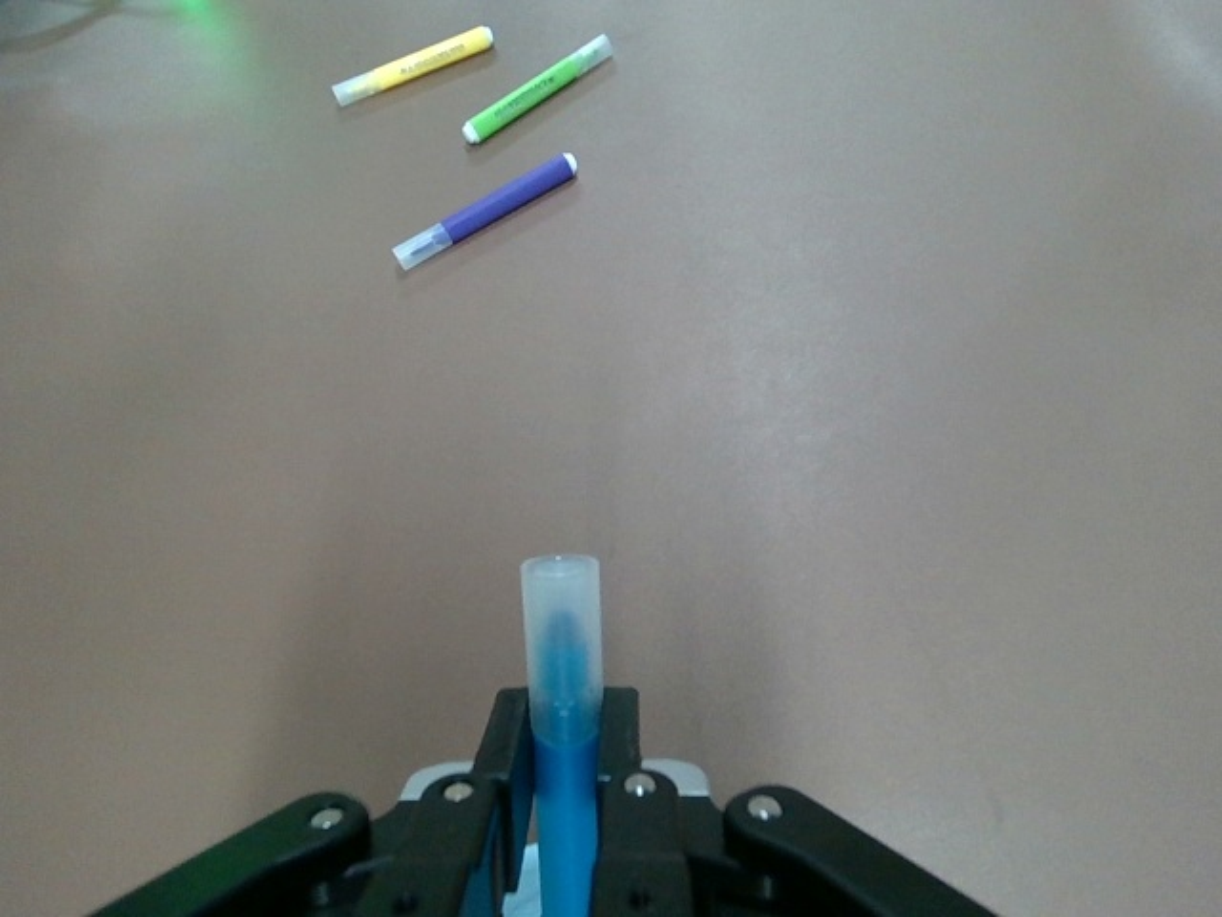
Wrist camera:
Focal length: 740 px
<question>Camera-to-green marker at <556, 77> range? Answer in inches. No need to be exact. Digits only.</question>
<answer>21</answer>
